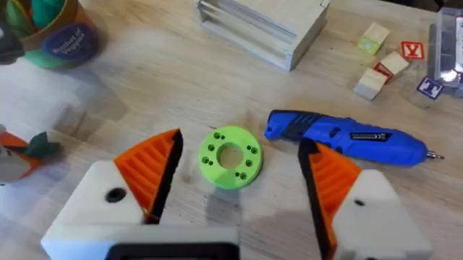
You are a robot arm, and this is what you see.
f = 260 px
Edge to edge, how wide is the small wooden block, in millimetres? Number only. 32
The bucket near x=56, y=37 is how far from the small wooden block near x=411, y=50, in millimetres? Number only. 519
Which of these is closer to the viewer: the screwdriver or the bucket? screwdriver
